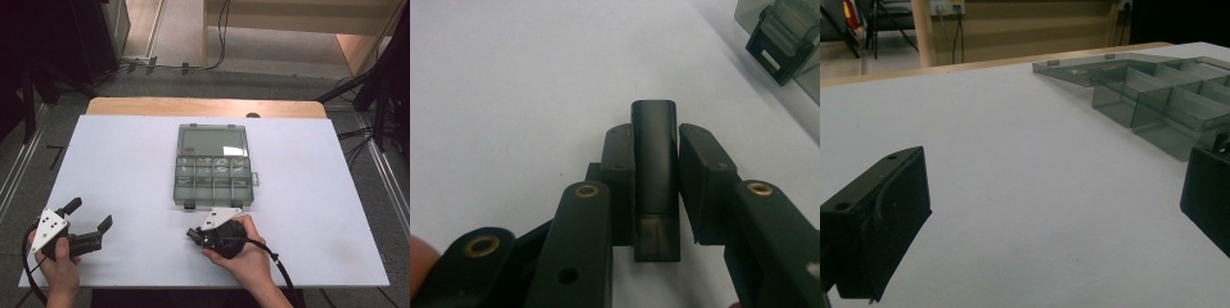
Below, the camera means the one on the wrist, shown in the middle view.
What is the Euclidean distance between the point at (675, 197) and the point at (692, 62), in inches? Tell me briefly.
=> As the crow flies, the point at (675, 197) to the point at (692, 62) is 3.1 inches.
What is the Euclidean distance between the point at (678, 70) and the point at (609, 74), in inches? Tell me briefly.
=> As the crow flies, the point at (678, 70) to the point at (609, 74) is 1.4 inches.
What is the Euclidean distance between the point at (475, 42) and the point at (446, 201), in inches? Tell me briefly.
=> As the crow flies, the point at (475, 42) to the point at (446, 201) is 3.6 inches.
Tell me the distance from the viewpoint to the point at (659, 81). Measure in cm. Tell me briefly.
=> The distance between the lens and the point at (659, 81) is 13.8 centimeters.
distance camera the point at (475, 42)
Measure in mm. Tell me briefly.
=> The estimated depth of the point at (475, 42) from the camera is 161 millimeters.
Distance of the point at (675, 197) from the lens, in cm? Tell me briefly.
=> Looking through the camera, the point at (675, 197) is about 9.4 centimeters away.
